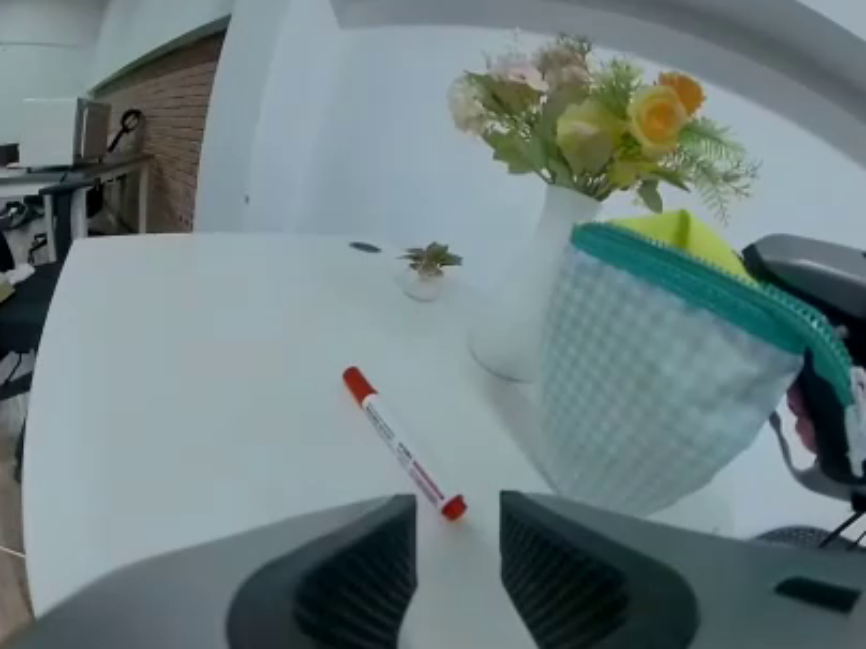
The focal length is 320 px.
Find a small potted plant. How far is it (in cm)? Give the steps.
Location: (427, 260)
Edges: (407, 292), (442, 245)
Span in the image = √((442 − 407)² + (292 − 245)²) = 59 px
Actual span ≈ 8.5 cm
Depth = focal length × actual span / span in the image = 320 × 8.5 / 59 = 46.1 cm
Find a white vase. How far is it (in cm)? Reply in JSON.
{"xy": [504, 337], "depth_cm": 32.7}
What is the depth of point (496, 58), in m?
0.230
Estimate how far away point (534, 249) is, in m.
0.307
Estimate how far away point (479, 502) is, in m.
0.196
